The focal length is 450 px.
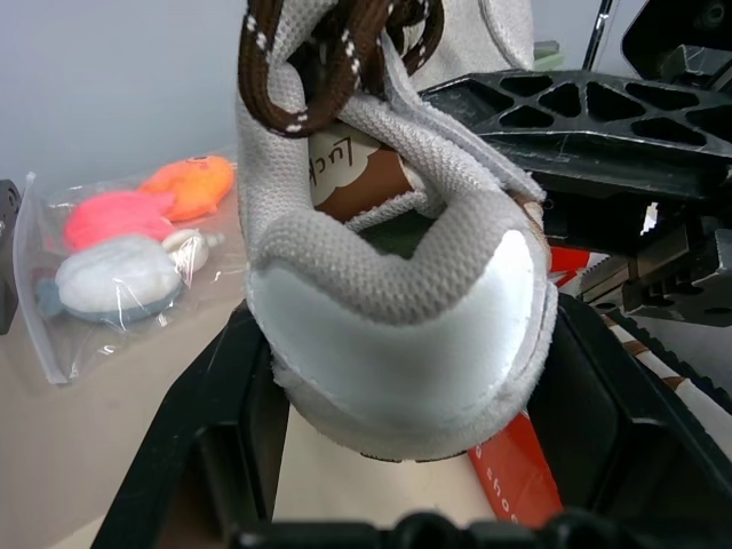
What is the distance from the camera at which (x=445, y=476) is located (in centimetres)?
26.1

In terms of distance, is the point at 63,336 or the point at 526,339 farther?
the point at 63,336

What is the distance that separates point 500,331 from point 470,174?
23mm

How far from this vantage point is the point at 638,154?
85mm

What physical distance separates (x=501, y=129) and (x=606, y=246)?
4.6cm

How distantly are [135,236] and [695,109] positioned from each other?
1.261ft

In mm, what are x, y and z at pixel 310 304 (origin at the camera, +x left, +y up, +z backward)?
(8, -4, -64)

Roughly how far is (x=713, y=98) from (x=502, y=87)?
0.141 feet

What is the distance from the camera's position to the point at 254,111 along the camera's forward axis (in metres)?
0.064

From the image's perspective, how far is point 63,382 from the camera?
303 mm

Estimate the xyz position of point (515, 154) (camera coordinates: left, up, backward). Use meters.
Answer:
(-0.027, 0.022, -0.081)

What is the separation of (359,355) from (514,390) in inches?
0.93

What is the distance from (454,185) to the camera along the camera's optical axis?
67mm

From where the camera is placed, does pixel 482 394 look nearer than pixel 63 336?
Yes

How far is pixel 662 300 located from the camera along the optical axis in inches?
4.07

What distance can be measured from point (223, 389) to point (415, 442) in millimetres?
29

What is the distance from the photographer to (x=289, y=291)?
0.213 feet

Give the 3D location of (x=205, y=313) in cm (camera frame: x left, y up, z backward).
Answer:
(13.0, -3.0, -36.9)

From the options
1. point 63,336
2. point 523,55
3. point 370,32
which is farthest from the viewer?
point 63,336

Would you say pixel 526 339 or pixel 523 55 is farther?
pixel 523 55

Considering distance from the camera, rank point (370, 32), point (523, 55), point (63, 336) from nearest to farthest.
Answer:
point (370, 32)
point (523, 55)
point (63, 336)

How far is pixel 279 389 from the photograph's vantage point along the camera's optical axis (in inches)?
3.04

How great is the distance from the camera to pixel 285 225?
0.064 m
